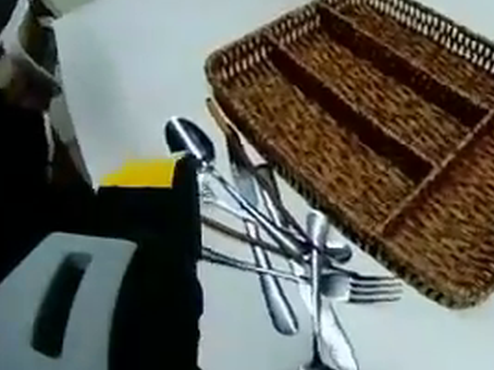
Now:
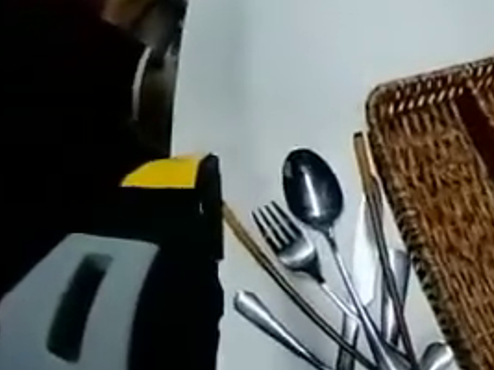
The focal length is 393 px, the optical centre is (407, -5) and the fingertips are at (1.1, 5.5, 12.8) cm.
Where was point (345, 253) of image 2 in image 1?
[227, 177]
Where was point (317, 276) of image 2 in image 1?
[211, 197]
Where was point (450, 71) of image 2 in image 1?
[256, 33]
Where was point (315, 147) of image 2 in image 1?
[181, 115]
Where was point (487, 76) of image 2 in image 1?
[285, 33]
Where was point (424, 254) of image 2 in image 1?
[281, 161]
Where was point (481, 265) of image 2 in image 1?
[322, 153]
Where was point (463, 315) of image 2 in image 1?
[323, 191]
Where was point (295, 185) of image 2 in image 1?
[175, 142]
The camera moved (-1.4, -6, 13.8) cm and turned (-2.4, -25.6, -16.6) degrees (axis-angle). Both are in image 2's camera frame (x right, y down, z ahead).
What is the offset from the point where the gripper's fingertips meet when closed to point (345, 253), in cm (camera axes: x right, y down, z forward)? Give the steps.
Same point in image 1: (227, 177)
Lens distortion: too large to triangulate
Depth: about 23.4 cm
Right of the camera: about -4.4 cm
Down from the camera: about 18.5 cm
Offset = (right, down, depth) - fingertips = (-4.4, 18.5, 23.4) - (1.1, 5.5, 12.8) = (-5.5, 13.0, 10.6) cm
Is that point where the fingertips would close? no
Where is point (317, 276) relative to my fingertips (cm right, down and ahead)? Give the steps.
Same point in image 1: (211, 197)
Lens distortion: too large to triangulate
Depth: about 21.5 cm
Right of the camera: about -6.3 cm
Down from the camera: about 19.5 cm
Offset = (right, down, depth) - fingertips = (-6.3, 19.5, 21.5) - (1.1, 5.5, 12.8) = (-7.4, 14.0, 8.7) cm
Is that point where the fingertips would close? no
